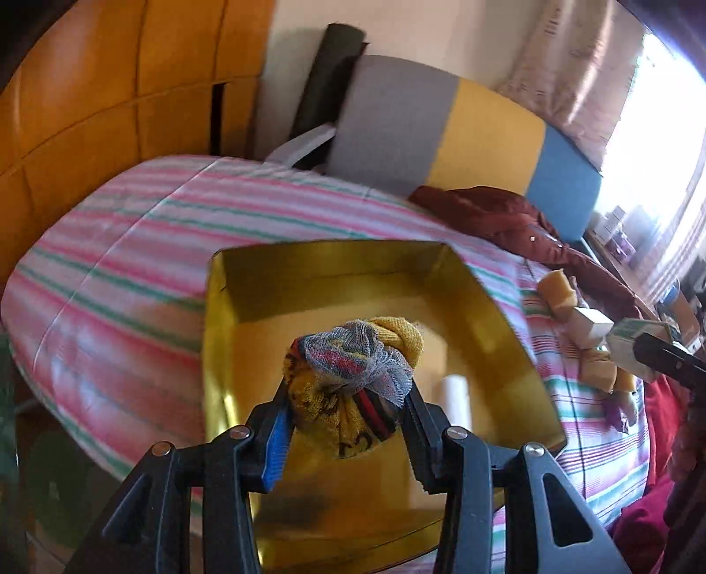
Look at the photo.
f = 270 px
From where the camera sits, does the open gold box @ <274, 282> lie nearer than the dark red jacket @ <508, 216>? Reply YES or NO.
YES

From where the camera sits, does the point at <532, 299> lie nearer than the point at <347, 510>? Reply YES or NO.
NO

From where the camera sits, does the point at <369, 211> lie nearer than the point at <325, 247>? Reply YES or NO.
NO

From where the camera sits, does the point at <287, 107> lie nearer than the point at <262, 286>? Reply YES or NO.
NO

